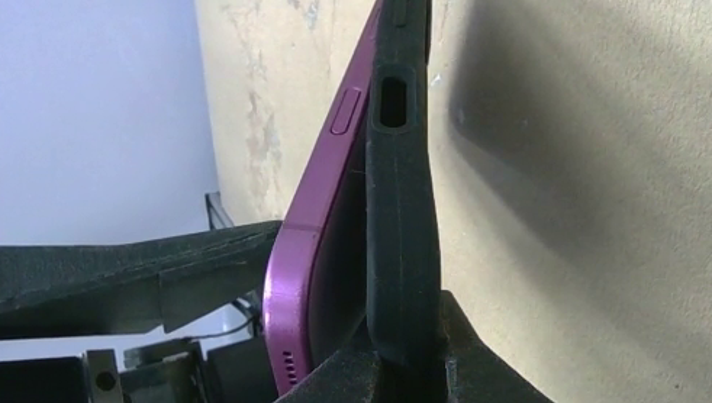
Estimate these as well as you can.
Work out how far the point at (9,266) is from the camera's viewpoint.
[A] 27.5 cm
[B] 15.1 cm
B

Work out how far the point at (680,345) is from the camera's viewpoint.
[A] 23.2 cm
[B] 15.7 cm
B

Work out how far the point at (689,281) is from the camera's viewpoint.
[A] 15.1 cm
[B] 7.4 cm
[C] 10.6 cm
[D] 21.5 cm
A

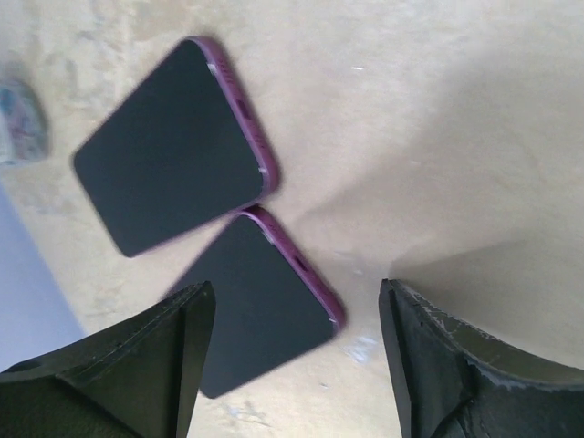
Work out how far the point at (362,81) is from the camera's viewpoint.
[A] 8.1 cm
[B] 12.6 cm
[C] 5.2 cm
B

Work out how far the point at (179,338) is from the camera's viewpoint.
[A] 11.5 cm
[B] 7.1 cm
A

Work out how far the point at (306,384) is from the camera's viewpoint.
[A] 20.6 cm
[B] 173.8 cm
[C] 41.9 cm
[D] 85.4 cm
A

